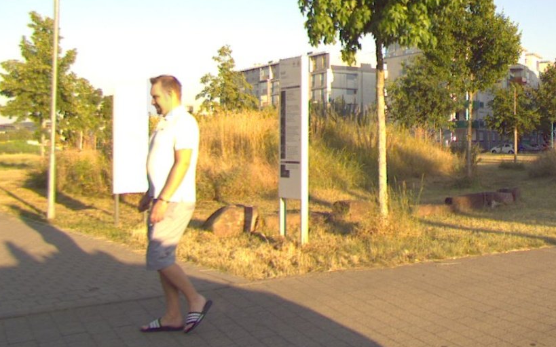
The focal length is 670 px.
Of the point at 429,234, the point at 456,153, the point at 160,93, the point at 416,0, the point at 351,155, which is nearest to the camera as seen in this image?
the point at 160,93

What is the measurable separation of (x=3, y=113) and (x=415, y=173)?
17.4m

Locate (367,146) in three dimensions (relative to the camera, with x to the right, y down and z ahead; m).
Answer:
(2.92, -0.82, 21.55)

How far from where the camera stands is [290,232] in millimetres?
8661

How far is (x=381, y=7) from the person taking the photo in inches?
329

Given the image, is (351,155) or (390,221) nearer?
(390,221)

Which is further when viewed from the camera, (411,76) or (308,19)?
(411,76)

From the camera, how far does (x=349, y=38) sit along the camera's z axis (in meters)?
8.91

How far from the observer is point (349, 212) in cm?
1038

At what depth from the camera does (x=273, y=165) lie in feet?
49.8

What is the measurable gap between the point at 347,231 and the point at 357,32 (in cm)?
255

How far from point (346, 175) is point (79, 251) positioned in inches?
326

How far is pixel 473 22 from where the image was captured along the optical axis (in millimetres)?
18527

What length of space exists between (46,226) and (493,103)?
986 inches

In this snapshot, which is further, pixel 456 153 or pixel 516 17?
pixel 456 153

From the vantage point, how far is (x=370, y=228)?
8657mm

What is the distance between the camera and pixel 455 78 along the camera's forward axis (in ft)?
63.0

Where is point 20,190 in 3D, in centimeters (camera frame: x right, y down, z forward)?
(-639, 38, 1891)

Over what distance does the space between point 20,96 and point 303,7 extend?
2373 centimetres

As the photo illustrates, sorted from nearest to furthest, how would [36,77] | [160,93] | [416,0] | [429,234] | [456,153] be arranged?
[160,93] → [416,0] → [429,234] → [456,153] → [36,77]

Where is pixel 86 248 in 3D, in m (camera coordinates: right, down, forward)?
(-2.08, 0.80, 8.24)

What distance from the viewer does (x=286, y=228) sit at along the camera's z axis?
9.18 metres

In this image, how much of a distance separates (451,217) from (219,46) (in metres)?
31.5
